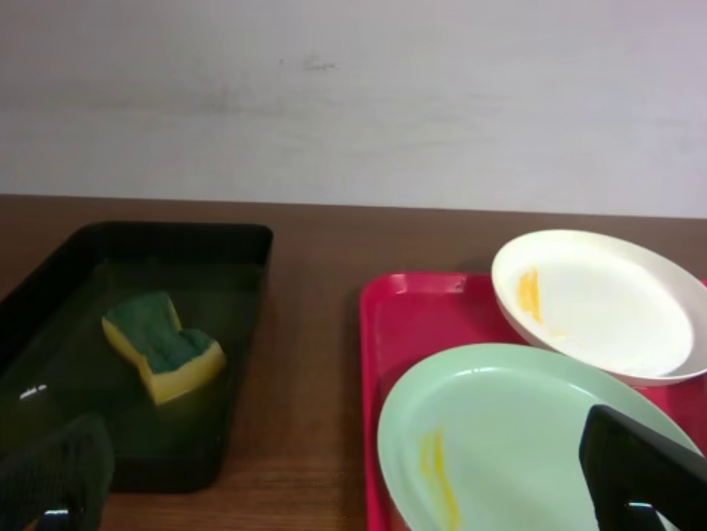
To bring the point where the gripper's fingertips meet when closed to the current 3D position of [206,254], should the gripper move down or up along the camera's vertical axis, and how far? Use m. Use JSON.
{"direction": "up", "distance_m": 0.045}

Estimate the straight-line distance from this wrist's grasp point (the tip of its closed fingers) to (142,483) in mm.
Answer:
218

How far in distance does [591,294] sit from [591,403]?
0.448ft

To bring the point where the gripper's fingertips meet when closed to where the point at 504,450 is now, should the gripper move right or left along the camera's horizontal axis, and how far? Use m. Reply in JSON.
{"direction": "right", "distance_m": 0.096}

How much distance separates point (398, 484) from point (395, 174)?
16.32 inches

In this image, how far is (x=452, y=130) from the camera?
58.0 centimetres

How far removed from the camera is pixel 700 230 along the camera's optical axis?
23.52 inches

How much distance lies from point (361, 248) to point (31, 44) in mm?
441

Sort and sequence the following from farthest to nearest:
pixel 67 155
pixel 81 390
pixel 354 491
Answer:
pixel 67 155
pixel 81 390
pixel 354 491

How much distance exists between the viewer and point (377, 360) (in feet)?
1.20

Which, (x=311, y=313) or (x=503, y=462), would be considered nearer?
(x=503, y=462)

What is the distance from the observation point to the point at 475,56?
21.26 inches

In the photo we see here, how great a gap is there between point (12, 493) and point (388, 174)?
0.57 meters

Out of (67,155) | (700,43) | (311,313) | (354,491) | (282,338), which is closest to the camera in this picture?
(354,491)

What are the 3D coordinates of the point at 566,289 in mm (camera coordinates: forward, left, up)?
(437, -194, -22)

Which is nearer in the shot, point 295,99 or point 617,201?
point 295,99

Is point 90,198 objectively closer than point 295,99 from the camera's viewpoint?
No

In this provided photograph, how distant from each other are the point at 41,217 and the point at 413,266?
1.464 ft

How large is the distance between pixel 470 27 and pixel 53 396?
52.5cm

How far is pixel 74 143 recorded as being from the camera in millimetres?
591

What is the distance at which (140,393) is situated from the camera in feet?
1.07

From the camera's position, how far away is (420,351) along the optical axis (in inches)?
14.88

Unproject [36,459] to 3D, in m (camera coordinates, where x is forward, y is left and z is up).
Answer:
(0.073, 0.049, -0.030)

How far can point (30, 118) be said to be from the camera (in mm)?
577

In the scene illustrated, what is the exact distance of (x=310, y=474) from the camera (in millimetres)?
282

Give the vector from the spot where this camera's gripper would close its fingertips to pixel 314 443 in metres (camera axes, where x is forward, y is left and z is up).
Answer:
(0.206, 0.023, -0.078)

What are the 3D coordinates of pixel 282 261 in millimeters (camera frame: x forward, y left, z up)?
(494, 74, 4)
